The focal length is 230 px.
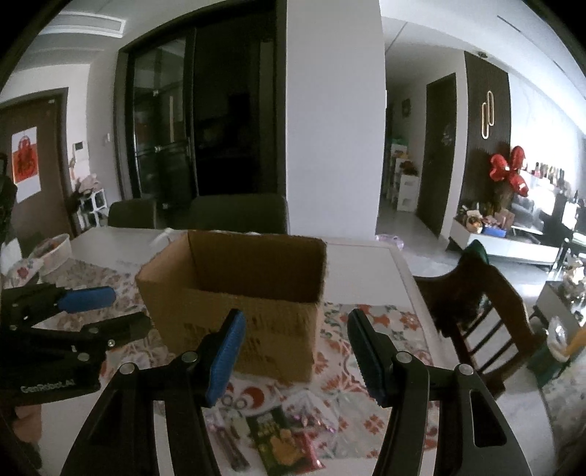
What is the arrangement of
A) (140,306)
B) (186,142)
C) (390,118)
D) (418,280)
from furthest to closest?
(390,118) → (186,142) → (418,280) → (140,306)

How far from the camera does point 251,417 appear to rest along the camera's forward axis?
22.1cm

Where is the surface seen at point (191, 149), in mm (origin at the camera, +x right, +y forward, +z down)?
(-785, 1430, -766)

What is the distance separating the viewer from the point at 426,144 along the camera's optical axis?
2666 millimetres

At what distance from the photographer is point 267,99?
4.105 feet

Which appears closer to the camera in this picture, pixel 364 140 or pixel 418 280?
pixel 418 280

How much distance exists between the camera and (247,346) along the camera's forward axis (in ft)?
0.795

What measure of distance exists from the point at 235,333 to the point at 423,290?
0.568 m

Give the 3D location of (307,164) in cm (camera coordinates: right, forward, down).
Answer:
(6.8, 129.5, -53.2)

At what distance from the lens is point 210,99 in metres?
1.276

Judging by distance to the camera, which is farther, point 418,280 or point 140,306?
point 418,280

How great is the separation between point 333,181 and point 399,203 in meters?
2.356

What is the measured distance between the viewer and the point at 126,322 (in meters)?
0.108

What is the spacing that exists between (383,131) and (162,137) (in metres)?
1.639

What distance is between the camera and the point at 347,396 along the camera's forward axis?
0.251 m

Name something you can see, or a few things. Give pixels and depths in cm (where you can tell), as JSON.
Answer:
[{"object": "red packet", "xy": [308, 450]}, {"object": "dark wooden slatted chair", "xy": [476, 311], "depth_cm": 45.7}]

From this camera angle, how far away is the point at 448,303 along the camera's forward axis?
0.527 metres

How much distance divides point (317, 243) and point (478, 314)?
52.7cm
